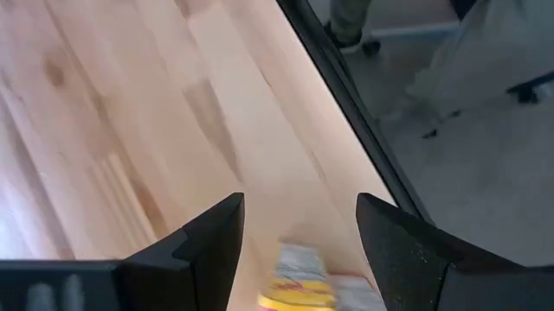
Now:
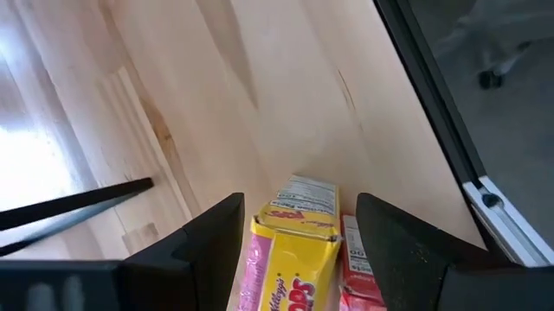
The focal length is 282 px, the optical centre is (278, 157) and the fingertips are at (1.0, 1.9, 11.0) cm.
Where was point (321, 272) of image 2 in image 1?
out of view
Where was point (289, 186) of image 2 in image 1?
[282, 256]
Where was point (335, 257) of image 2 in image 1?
out of view
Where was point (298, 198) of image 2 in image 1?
[292, 268]
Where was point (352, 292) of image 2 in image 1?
out of view
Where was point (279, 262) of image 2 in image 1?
out of view
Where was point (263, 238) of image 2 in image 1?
[273, 310]
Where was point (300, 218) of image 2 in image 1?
[300, 289]
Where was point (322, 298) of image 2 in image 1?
out of view
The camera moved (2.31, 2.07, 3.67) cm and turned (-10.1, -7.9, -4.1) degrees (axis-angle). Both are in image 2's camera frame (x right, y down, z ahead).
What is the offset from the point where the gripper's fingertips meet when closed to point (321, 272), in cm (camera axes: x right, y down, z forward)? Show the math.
In image 1: out of view, so can't triangulate
Estimated depth ≈ 13.7 cm
Right of the camera = (x - centre x) * depth / focal length = (321 - 278) * 13.7 / 282 = 2.1 cm
Down from the camera = (y - centre y) * depth / focal length = (272 - 157) * 13.7 / 282 = 5.6 cm
Offset = (right, down, depth) - fingertips = (2.1, 5.6, 13.7) - (1.0, 1.9, 11.0) = (1.1, 3.7, 2.7) cm
Is that point where the fingertips would close? no
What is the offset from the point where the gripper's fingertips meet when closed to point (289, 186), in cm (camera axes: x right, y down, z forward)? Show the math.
In image 1: (282, 256)
Lens distortion: small
Without the rotation = (282, 256) rotated by (10.1, 7.9, 4.1) degrees = (315, 205)
Shift in x = 315 - 289 = 26 px
Pixels from centre = 315 - 278 = 37 px
Depth = (focal length * move right - pixels from centre * move ahead) / shift = (282 * 2.31 - 37 * 3.67) / 26 = (651.42 - 135.79) / 26 = 515.63 / 26 = 19.8 cm
Right of the camera = (x - centre x) * depth / focal length = (289 - 278) * 19.8 / 282 = 0.8 cm
Down from the camera = (y - centre y) * depth / focal length = (186 - 157) * 19.8 / 282 = 2.0 cm
Offset = (right, down, depth) - fingertips = (0.8, 2.0, 19.8) - (1.0, 1.9, 11.0) = (-0.2, 0.1, 8.8) cm
Is that point where the fingertips would close? no
